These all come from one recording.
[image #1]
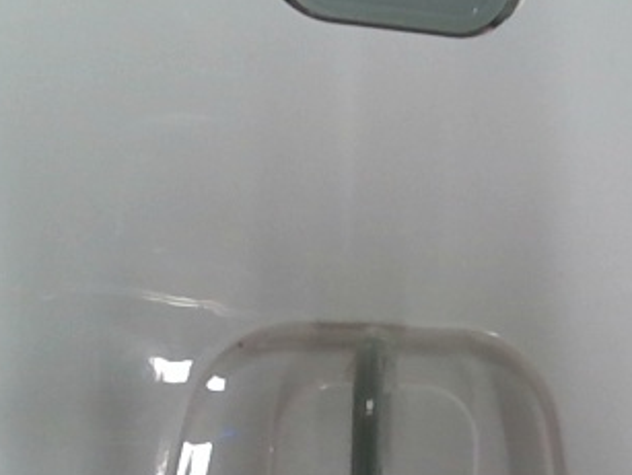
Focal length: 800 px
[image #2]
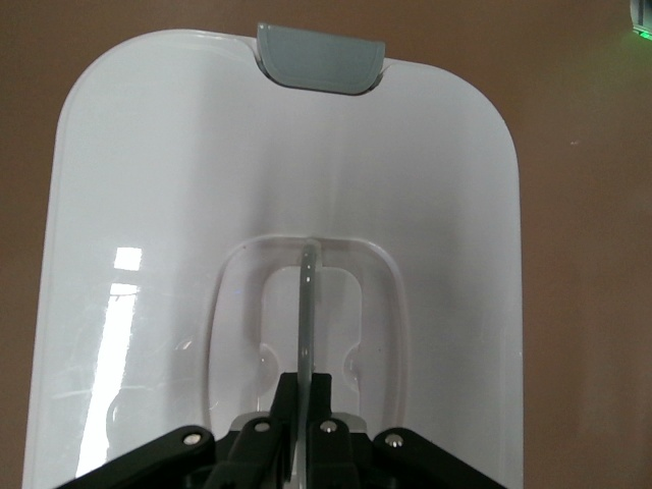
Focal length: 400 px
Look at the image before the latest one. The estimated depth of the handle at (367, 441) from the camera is 17 centimetres.
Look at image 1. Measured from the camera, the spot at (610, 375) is 19 centimetres away.
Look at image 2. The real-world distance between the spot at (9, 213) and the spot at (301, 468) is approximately 32 centimetres.
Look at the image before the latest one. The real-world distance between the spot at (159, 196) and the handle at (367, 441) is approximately 7 centimetres.
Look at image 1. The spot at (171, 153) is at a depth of 19 centimetres.
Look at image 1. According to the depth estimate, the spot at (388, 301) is 20 centimetres from the camera.
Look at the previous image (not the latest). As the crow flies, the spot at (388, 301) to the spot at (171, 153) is 6 centimetres.
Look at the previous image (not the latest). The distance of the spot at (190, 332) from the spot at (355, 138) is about 6 centimetres.
